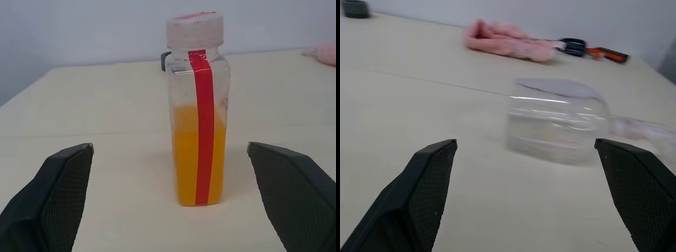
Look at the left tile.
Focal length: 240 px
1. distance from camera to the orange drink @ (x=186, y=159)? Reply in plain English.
From where the picture was taken, the orange drink @ (x=186, y=159) is about 7.3 in away.
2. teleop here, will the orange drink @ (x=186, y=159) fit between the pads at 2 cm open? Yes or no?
No.
